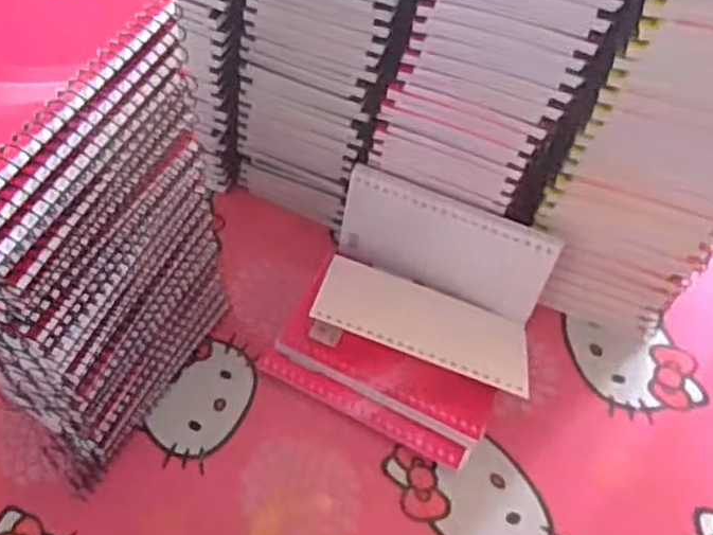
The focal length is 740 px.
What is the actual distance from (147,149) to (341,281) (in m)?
0.207

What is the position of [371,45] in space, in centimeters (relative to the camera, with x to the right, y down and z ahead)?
(0.7, -12.8, 42.2)

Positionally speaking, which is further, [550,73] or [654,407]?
[654,407]

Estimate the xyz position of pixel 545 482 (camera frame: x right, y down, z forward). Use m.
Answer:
(0.102, 0.120, 0.474)

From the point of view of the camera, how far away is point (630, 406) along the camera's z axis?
50.6 cm

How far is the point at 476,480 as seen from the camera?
46.8 centimetres

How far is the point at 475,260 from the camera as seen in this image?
50.4 cm

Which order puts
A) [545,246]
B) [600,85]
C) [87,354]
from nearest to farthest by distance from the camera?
[87,354]
[600,85]
[545,246]

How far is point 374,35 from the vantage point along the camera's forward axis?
41.6 centimetres

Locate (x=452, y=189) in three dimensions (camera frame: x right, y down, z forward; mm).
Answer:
(56, -51, 477)

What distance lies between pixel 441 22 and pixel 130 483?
31.4 centimetres

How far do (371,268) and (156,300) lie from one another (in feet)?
0.579

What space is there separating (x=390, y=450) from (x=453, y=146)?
184mm

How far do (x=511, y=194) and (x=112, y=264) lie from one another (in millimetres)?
243

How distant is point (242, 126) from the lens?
51.5cm

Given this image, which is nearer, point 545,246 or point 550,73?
point 550,73

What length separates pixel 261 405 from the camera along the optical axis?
476mm

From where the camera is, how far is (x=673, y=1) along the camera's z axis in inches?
13.91

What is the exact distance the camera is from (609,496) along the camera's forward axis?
1.557ft

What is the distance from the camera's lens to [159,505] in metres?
0.434

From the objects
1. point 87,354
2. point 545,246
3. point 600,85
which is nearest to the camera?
point 87,354

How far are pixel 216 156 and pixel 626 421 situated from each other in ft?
1.029

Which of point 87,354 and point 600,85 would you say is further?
point 600,85
